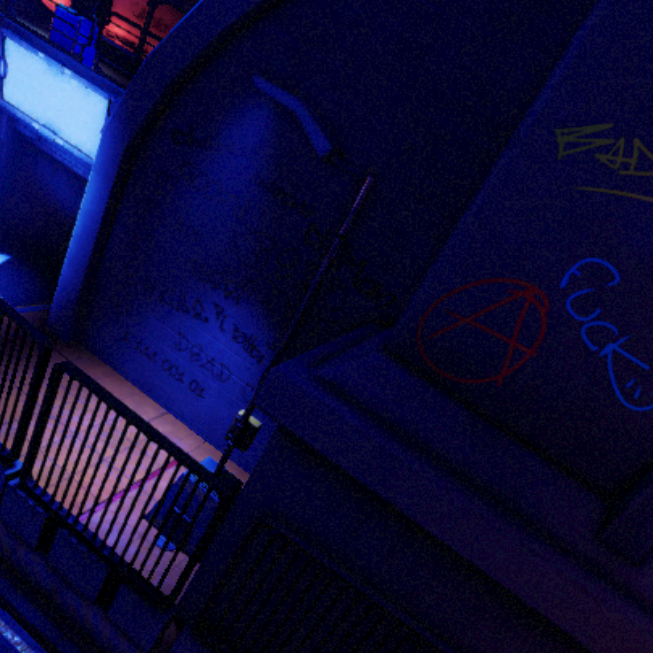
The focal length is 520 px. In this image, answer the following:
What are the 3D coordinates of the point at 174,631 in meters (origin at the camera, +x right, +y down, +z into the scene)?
(-1.95, 3.92, 6.17)

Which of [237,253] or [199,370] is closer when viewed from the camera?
[237,253]

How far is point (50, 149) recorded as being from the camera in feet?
43.8

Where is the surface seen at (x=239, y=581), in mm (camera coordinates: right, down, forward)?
(-1043, 3054, 5834)

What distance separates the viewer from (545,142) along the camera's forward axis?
4531 mm

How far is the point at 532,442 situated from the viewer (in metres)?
4.86

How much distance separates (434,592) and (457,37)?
698cm

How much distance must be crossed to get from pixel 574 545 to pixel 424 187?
206 inches

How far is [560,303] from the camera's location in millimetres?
4634

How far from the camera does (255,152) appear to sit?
28.7 feet

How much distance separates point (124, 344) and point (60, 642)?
5.97m

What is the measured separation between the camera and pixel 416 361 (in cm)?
516

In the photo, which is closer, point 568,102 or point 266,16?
point 568,102

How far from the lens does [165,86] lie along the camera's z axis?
8810mm

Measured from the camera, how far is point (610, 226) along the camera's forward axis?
443 centimetres

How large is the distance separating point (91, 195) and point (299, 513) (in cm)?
736

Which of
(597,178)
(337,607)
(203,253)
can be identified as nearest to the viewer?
(597,178)

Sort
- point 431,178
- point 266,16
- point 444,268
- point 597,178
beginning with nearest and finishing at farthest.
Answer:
point 597,178 → point 444,268 → point 431,178 → point 266,16

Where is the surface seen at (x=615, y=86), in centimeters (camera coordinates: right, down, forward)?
(223, -183, 432)

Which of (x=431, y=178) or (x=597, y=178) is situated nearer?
(x=597, y=178)

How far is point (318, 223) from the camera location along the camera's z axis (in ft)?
27.9

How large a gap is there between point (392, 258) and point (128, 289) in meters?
5.29

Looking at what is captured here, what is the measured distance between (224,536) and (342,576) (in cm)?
189
